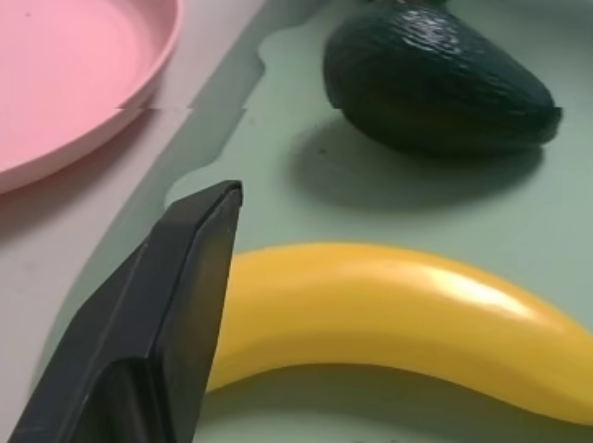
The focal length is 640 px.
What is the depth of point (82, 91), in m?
0.274
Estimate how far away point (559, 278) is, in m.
0.227
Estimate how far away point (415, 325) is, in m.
0.180
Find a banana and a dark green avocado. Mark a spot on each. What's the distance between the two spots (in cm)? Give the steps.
Banana: at (315, 302), depth ≈ 18.1 cm
Dark green avocado: at (418, 81), depth ≈ 22.8 cm
Gap in the image plane ≈ 7.7 cm
Depth gap = 22.8 - 18.1 = 4.7 cm
Distance = √(gap in the image plane² + depth gap²) = √(7.7² + 4.7²) = 9.0 cm
